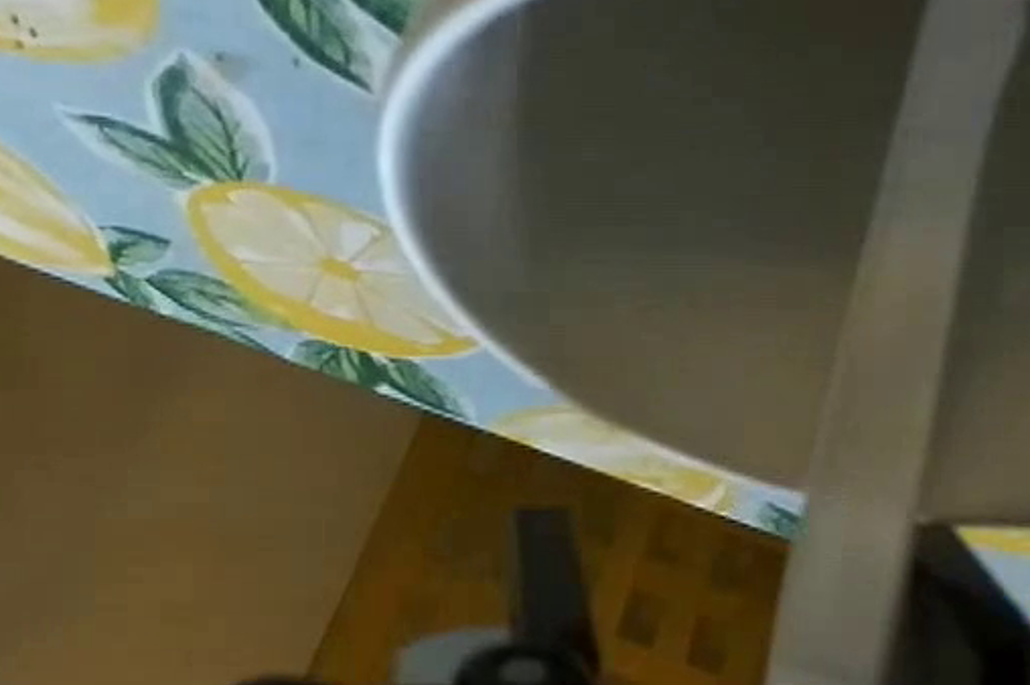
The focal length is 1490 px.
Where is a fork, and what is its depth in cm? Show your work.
Location: (878, 444)
Edge pixels: (821, 416), (930, 440)
Span in the image = √((930 - 821)² + (440 - 416)²) = 112 px
Real span ≈ 1.0 cm
Depth = focal length × real span / span in the image = 1490 × 1.0 / 112 = 13.3 cm
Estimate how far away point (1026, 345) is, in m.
0.15
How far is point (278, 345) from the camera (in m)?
0.42
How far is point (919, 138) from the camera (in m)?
0.14
